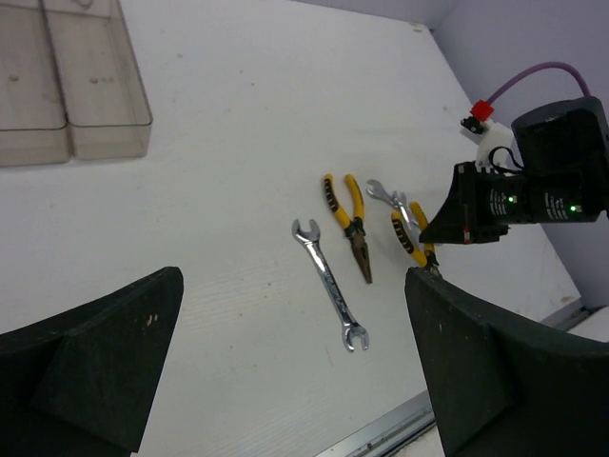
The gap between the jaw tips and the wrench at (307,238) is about 33 cm.
